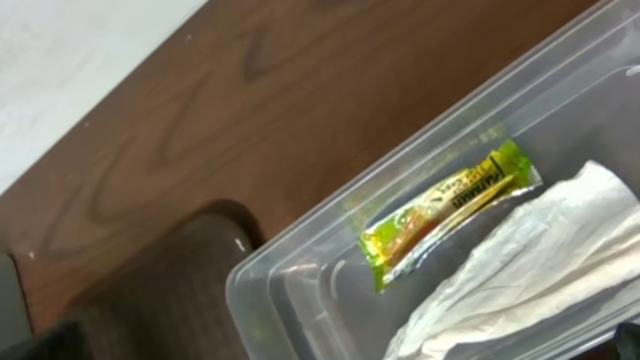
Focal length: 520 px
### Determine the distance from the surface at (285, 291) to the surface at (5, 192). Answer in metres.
0.432 metres

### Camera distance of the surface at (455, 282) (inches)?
13.0 inches

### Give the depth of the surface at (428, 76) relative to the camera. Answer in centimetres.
38.8 centimetres

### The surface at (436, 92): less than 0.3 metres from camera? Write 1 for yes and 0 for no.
0

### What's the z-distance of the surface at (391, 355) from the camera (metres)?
0.348 metres

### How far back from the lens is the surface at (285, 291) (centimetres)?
41.8 centimetres

